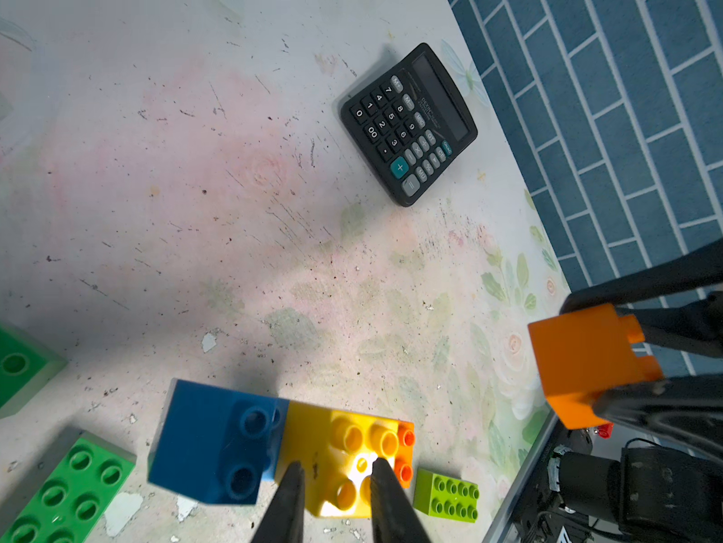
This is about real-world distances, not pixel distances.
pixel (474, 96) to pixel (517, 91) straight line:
11.2 cm
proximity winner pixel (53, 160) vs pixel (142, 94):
pixel (53, 160)
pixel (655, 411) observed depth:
10.5 cm
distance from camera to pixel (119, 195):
19.2 cm
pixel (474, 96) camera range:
49.8 cm
